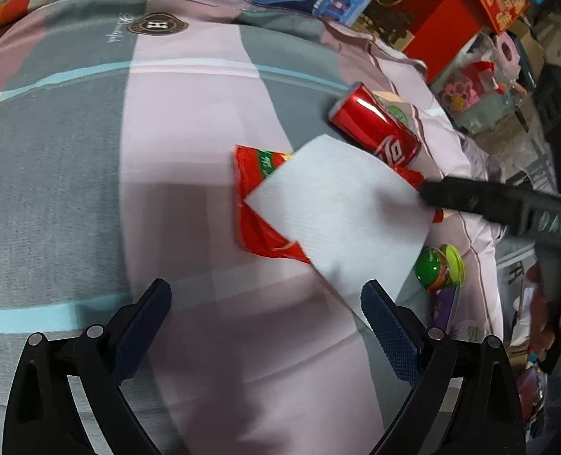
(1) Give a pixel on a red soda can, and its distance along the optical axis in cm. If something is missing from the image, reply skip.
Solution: (373,127), 20.5cm
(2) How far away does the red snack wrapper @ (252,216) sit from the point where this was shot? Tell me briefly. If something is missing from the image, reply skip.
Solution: Estimated at 14.7cm.
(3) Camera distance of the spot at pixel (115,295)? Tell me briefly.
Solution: Somewhere near 10.1cm.
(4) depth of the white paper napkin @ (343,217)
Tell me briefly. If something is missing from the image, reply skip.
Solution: About 16.3cm from the camera.
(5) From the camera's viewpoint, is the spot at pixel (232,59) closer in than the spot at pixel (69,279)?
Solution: no
